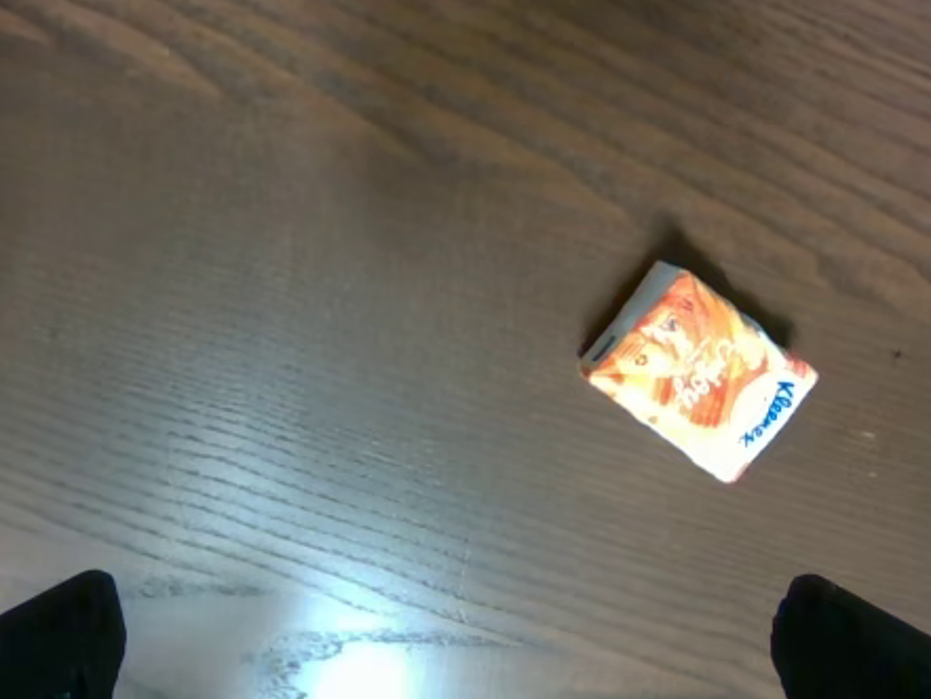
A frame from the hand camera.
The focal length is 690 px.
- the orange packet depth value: 247 millimetres.
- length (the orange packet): 73 millimetres.
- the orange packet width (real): 52 millimetres.
